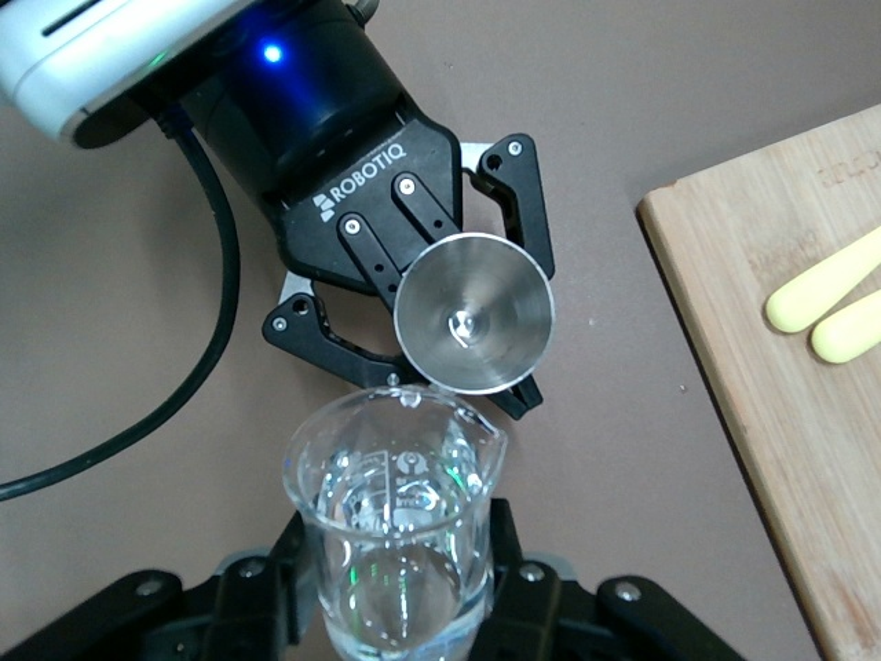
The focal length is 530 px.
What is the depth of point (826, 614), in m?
0.245
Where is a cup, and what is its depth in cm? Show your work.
Pixel: (393, 468)
Endpoints: (306, 523), (487, 523)
Span in pixels = 487 - 306 = 181 px
Physical span ≈ 4.5 cm
Depth = focal length · physical span / span in pixels = 530 · 4.5 / 181 = 13.2 cm
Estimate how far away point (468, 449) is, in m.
0.140
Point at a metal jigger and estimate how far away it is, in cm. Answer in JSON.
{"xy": [475, 302], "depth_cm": 17.4}
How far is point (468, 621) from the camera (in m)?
0.133
